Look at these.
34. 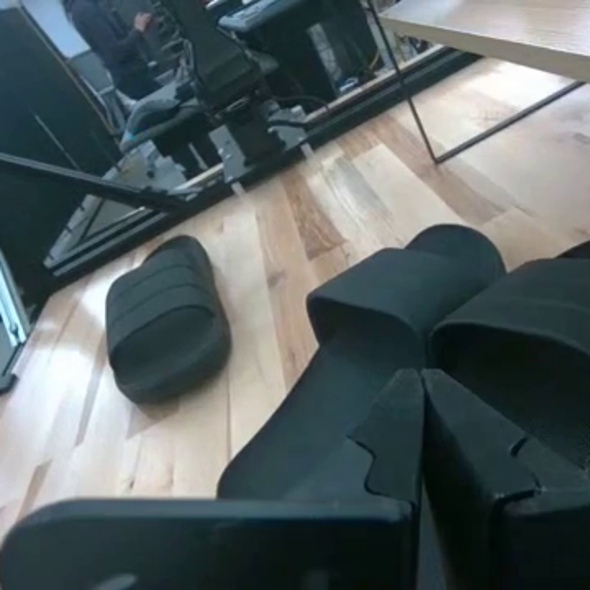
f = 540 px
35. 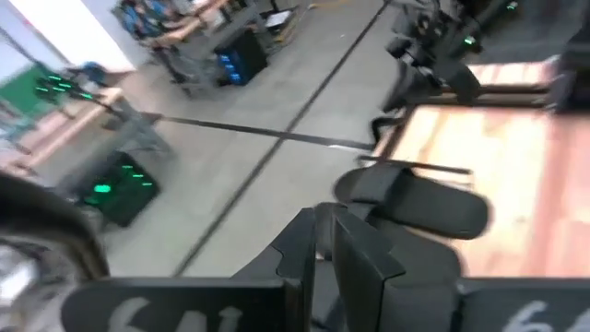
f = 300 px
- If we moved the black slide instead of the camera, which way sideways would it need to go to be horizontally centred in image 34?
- Right
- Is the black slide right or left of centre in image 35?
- Right
